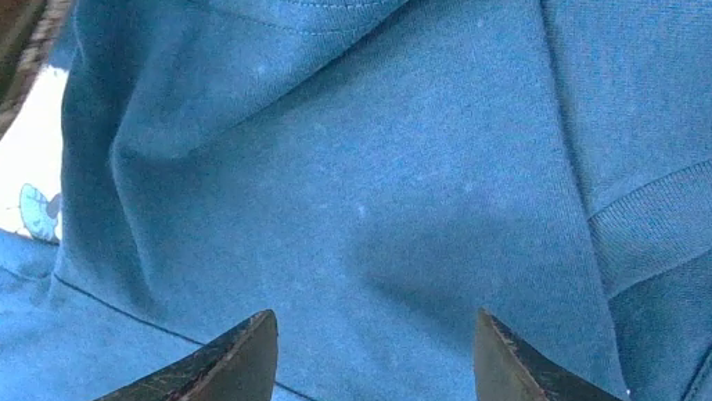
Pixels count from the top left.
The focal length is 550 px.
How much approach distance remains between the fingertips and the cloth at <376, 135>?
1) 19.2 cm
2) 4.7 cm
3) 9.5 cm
2

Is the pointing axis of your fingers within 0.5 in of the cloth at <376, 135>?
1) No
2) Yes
1

